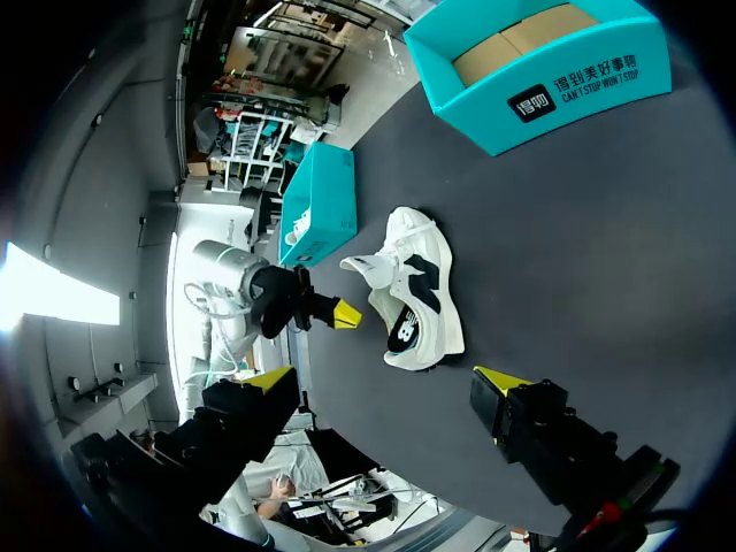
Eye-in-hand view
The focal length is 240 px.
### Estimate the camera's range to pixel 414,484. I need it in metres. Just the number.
0.430

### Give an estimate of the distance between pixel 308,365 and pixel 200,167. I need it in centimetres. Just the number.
474.5

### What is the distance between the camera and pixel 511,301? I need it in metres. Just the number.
0.306

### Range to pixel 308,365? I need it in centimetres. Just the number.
100.2

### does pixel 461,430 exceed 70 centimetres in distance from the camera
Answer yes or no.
no

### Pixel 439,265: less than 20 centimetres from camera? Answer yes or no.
no

